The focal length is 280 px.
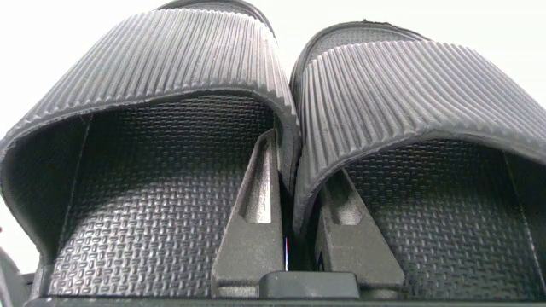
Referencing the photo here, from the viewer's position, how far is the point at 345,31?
165 mm
